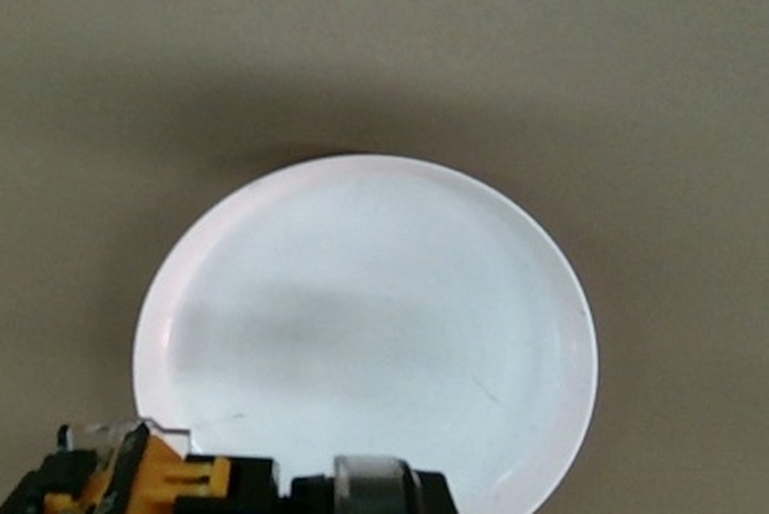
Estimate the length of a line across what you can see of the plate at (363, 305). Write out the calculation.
Actual size ≈ 17.9 cm
Edge pixels: (163, 263), (593, 399)
Apparent size = sqrt((593 - 163)^2 + (399 - 263)^2) = 451 px
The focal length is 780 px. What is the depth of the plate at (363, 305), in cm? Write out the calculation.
Depth = focal length * actual size / apparent size = 780 * 17.9 / 451 = 31.0 cm
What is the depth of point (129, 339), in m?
0.332
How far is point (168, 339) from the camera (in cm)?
32.4
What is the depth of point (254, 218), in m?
0.311
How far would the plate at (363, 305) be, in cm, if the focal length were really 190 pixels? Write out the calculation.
Depth = focal length * actual size / apparent size = 190 * 17.9 / 451 = 7.5 cm
